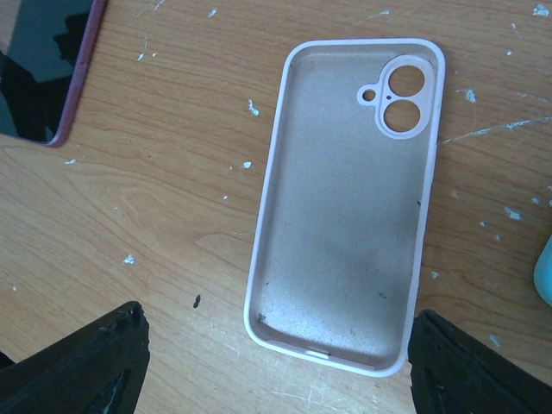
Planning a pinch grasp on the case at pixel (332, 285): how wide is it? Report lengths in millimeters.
Just about 76mm.
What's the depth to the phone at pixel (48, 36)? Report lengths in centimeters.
23.4cm.
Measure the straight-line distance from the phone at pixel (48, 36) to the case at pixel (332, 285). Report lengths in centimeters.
Estimated: 25.3cm.
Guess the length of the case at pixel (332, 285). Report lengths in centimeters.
Estimated 15.4cm.
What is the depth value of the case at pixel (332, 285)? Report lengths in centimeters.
Approximately 16.0cm.
